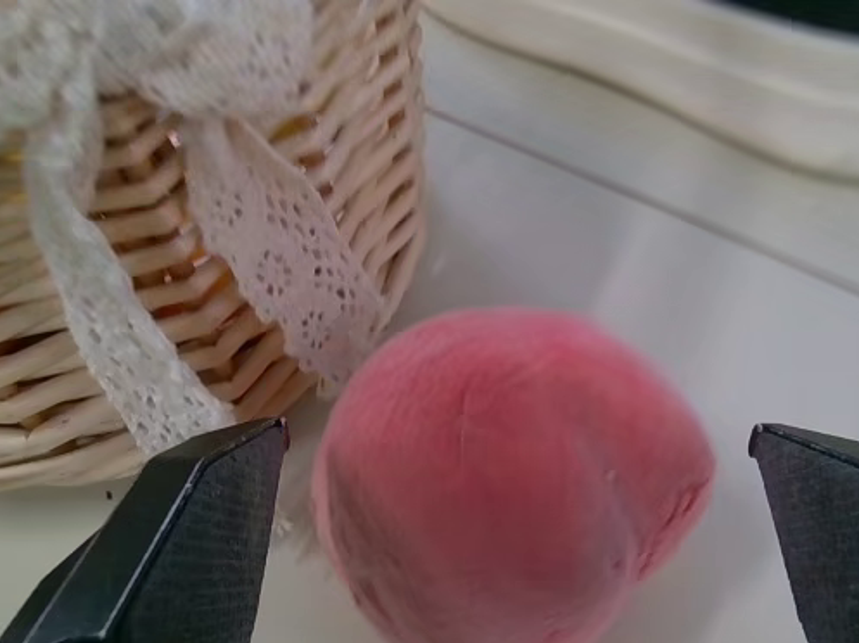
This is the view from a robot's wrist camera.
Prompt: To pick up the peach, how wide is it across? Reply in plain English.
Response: Just about 6.4 centimeters.

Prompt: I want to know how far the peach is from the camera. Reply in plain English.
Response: Approximately 11.0 centimeters.

